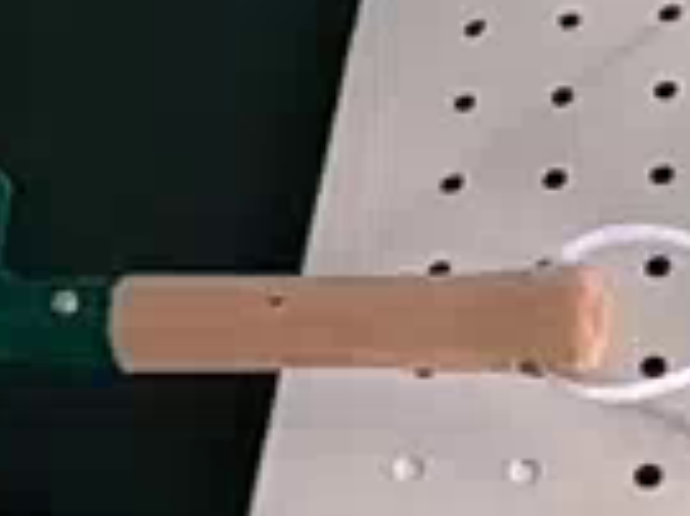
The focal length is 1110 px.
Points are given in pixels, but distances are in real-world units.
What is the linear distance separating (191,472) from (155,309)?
0.392ft

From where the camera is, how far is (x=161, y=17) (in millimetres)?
426

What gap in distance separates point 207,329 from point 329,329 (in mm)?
23

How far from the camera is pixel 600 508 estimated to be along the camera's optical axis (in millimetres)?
249

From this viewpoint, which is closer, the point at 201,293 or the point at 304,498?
the point at 201,293

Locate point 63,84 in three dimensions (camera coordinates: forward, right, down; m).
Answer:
(0.420, -0.100, -0.061)

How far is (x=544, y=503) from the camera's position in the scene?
0.254 m

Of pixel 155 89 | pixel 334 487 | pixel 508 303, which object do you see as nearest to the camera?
pixel 508 303

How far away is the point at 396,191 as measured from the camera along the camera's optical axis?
32.0cm

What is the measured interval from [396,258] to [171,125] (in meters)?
0.122

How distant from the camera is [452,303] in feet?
0.612

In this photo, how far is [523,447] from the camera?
0.864 ft

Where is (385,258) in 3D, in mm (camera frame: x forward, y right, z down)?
(307, 12, 1)

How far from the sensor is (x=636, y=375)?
26.6 centimetres

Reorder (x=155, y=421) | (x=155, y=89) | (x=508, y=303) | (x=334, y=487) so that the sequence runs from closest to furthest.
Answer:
1. (x=508, y=303)
2. (x=334, y=487)
3. (x=155, y=421)
4. (x=155, y=89)

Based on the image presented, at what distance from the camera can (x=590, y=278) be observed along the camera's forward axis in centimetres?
18.1

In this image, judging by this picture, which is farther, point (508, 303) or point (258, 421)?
point (258, 421)

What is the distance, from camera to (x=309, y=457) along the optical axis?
0.914 feet

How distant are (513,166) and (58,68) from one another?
19.3 centimetres

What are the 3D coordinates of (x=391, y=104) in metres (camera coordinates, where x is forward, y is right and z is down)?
(0.339, 0.014, -0.045)

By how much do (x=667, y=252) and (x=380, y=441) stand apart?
0.088 metres

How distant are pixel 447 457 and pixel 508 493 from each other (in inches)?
0.73
